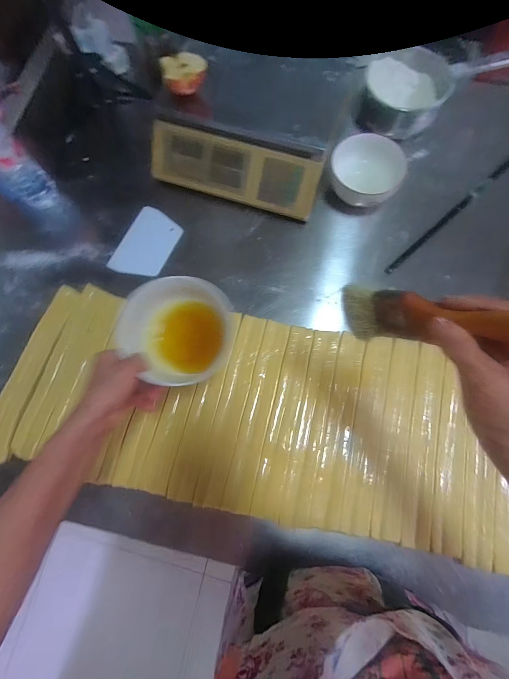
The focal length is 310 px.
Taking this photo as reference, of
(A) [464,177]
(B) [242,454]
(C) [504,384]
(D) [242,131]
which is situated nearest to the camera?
(C) [504,384]

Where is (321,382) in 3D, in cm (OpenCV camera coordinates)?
(11.5, 7.4, 52.6)

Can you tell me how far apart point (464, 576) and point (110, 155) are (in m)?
1.040

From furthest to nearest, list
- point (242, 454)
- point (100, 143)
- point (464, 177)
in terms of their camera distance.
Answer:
point (100, 143) > point (464, 177) > point (242, 454)

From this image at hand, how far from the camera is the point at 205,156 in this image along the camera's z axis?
59.1 centimetres

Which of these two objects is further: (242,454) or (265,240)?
(265,240)

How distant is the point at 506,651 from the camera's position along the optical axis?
453 mm

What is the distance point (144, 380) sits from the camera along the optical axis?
1.240ft

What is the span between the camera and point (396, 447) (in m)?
0.498

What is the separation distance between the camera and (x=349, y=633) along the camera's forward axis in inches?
7.90

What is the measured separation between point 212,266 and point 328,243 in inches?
9.39

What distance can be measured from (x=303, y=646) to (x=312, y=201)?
0.622 metres

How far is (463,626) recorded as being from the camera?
0.439 m

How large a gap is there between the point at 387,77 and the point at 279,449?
30.64 inches

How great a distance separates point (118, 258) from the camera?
0.605 meters

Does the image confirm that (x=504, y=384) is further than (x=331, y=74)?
No

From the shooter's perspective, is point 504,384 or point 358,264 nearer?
point 504,384

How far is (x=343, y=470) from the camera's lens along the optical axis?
48.7 centimetres

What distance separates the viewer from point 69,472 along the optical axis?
301mm

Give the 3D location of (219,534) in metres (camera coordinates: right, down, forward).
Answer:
(-0.055, 0.304, 0.476)

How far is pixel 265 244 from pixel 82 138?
460 mm

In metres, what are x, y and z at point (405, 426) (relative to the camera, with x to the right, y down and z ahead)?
(0.250, 0.145, 0.506)

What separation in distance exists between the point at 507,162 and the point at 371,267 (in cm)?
40.1
